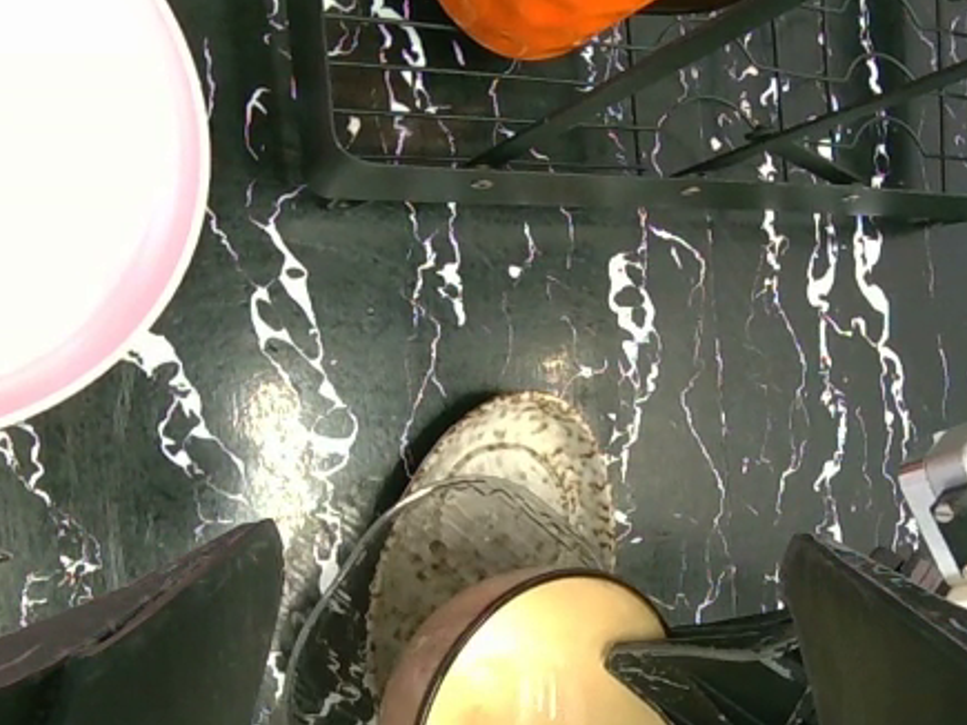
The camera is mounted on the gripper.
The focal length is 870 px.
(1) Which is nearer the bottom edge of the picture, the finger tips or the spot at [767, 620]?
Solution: the spot at [767, 620]
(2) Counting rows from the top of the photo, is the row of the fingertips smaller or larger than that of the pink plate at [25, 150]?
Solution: larger
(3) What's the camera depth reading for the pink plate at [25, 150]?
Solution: 0.29 metres
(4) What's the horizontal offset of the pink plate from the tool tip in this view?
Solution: 0.18 metres left
